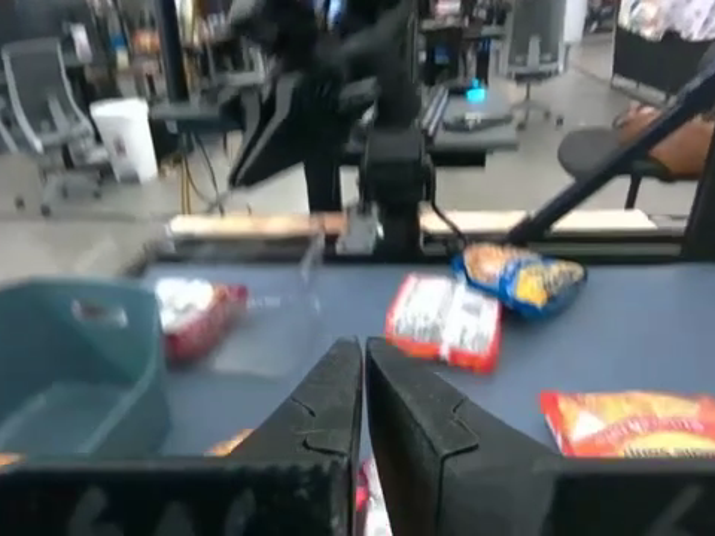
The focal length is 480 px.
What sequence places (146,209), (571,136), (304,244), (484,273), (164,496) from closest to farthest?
(164,496) → (484,273) → (304,244) → (571,136) → (146,209)

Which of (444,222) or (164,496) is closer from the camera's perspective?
(164,496)

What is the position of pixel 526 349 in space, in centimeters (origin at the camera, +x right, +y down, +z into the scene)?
(16.2, 7.9, 47.9)

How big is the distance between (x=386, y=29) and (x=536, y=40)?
4.305 metres

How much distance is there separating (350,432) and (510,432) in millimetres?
21

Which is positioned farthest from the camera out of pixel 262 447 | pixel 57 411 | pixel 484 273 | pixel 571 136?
pixel 571 136

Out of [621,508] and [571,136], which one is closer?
[621,508]

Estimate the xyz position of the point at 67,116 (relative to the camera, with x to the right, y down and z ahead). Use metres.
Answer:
(-2.135, -1.115, 3.374)

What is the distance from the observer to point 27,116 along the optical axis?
3.134m

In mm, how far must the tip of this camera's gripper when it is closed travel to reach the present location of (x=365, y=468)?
257

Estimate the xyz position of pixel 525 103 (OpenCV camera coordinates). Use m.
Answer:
(1.600, -1.584, 4.786)

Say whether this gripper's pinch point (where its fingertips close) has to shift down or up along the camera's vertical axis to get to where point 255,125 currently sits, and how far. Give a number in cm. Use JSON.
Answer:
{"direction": "up", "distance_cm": 12.2}

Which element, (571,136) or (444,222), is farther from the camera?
(571,136)

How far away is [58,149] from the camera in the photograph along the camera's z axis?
3774 millimetres

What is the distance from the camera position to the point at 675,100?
0.539 metres

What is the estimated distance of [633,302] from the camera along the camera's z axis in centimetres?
53.8

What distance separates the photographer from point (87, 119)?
137.33 inches

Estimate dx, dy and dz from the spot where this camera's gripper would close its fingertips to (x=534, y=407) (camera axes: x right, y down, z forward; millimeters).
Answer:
(145, 96, 302)

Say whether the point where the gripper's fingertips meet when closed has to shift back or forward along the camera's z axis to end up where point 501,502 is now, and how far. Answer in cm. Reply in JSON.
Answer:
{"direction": "back", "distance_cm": 6.5}

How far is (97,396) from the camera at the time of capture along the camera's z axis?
437 millimetres

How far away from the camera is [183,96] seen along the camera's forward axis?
3.507 feet

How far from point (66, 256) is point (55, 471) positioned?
3.093 meters

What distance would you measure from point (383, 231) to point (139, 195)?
3345 millimetres

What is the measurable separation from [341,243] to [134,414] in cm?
38.7

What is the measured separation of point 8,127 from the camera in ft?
10.646

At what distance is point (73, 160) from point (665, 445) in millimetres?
4456

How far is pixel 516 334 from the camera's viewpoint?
0.501m
